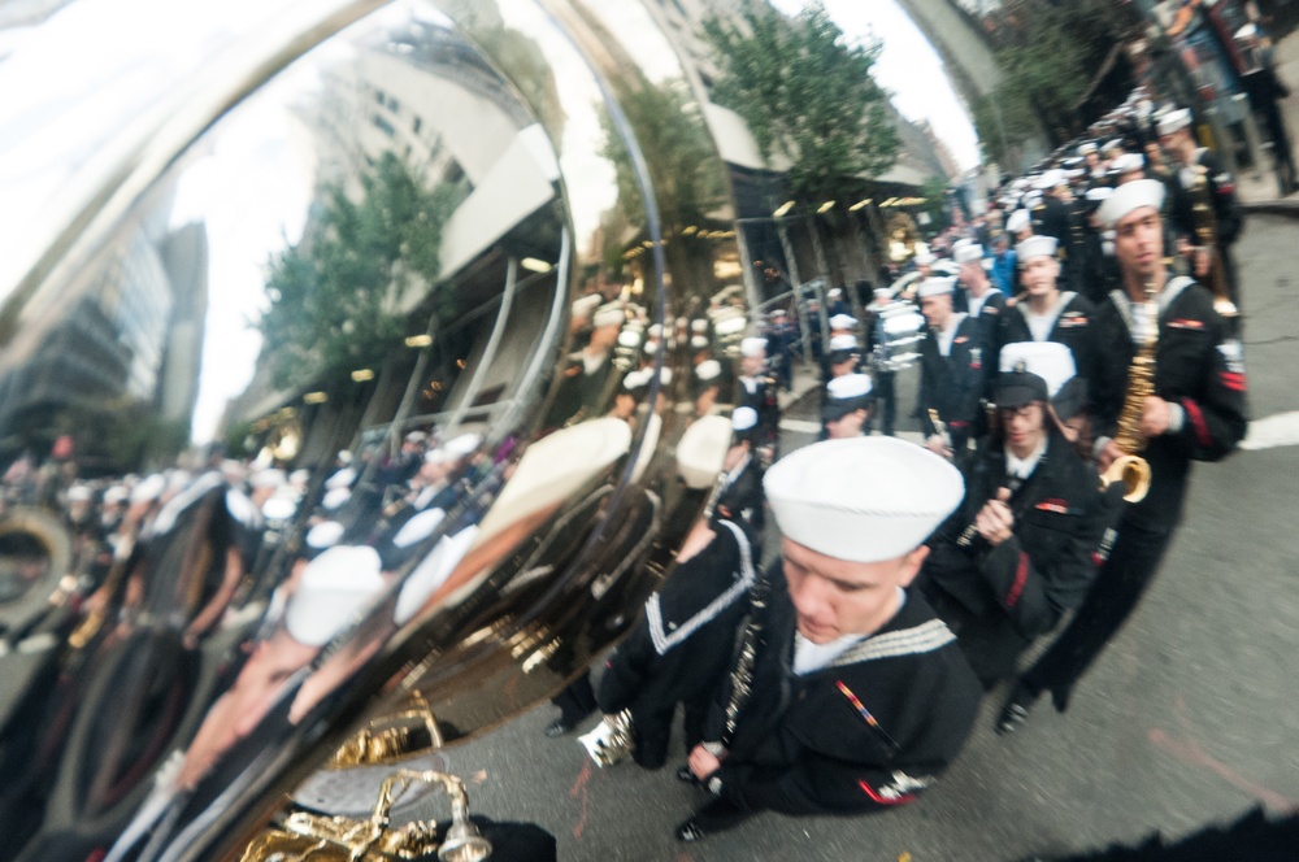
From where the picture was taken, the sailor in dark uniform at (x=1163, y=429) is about 359.3 cm away.
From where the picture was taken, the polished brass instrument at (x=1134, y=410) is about 358.2 cm away.
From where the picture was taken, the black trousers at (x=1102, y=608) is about 375.0 cm away.
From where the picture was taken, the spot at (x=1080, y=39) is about 352.1 cm away.
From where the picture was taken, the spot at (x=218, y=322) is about 292.4 cm away.
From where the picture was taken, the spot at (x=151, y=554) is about 296.7 cm away.
